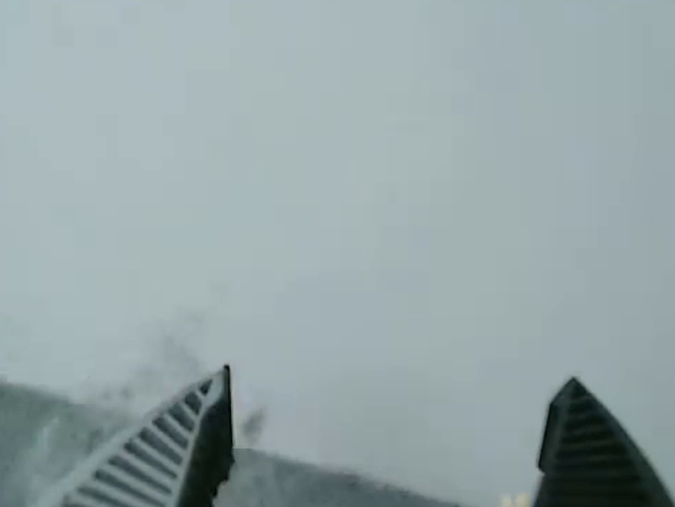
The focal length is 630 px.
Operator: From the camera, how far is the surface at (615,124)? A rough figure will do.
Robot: roughly 37 cm
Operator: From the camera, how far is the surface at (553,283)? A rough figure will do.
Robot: roughly 42 cm
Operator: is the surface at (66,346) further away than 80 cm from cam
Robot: no
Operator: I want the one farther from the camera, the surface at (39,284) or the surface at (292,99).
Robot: the surface at (39,284)
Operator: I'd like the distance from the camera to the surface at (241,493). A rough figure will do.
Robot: roughly 42 cm
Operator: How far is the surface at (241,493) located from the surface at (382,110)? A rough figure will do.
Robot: roughly 27 cm
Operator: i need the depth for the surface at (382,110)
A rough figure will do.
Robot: roughly 37 cm
